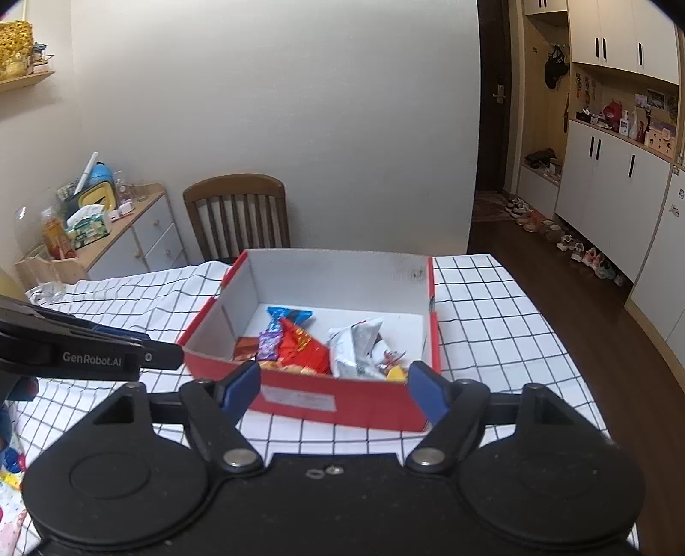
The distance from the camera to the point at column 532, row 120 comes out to two hundred sixteen centimetres.
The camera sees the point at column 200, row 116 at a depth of ninety-seven centimetres.
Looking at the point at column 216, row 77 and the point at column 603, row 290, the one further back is the point at column 603, row 290.
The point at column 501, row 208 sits two hundred fifty centimetres from the camera.
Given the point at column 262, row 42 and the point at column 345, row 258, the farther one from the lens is the point at column 262, row 42.
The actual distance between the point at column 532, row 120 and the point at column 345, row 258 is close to two hundred eighty-six centimetres.
